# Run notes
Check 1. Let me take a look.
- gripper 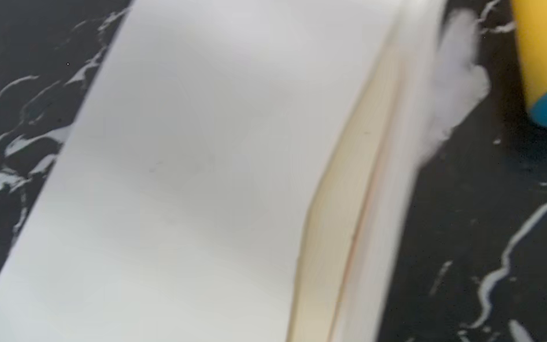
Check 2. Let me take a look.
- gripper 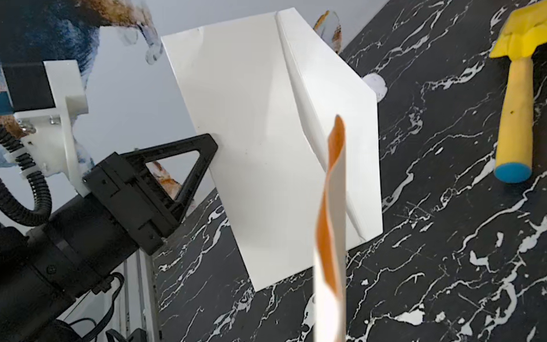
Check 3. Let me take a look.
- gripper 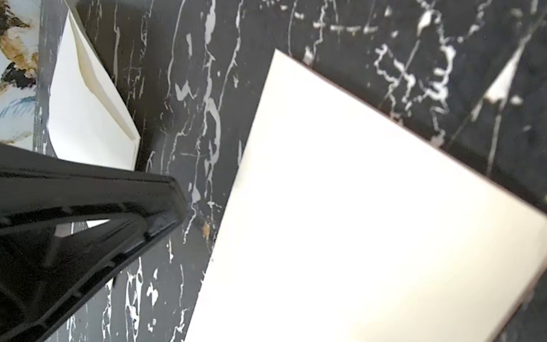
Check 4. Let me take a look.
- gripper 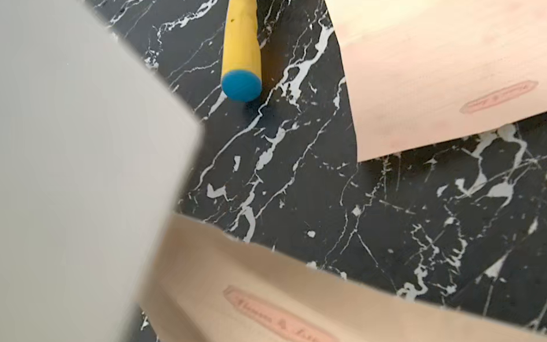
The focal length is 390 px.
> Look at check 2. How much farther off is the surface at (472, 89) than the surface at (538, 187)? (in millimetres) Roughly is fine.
106 millimeters
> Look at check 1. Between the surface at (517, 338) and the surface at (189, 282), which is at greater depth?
the surface at (189, 282)
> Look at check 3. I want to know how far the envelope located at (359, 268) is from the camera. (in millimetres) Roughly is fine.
106 millimeters
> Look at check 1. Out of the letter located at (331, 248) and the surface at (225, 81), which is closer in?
the letter located at (331, 248)
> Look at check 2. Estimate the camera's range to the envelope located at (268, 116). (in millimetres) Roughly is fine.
338 millimeters
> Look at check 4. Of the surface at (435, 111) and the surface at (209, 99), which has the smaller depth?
the surface at (435, 111)
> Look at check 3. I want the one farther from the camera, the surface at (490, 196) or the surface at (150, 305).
the surface at (150, 305)
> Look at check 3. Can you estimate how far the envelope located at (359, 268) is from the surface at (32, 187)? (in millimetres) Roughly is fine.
91 millimeters
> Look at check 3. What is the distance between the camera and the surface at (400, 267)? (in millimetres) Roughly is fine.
95 millimeters
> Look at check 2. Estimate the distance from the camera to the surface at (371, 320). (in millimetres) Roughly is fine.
292 millimeters
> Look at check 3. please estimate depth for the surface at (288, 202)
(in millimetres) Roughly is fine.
134 millimeters
